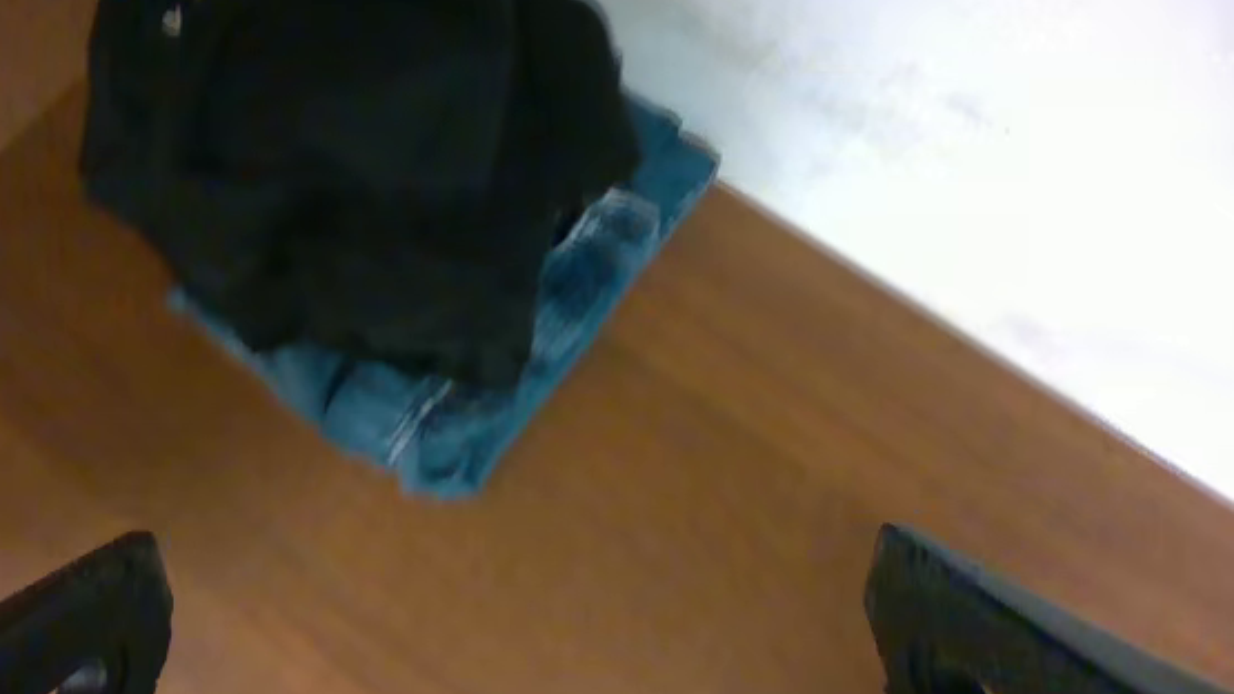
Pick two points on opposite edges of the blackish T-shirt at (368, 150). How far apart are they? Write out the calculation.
True span ≈ 26.4 cm
Endpoints: (81, 150), (637, 150)
Apparent span = 637 - 81 = 556 px
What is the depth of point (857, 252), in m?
0.51
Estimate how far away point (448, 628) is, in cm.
43.4
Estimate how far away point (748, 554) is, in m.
0.46
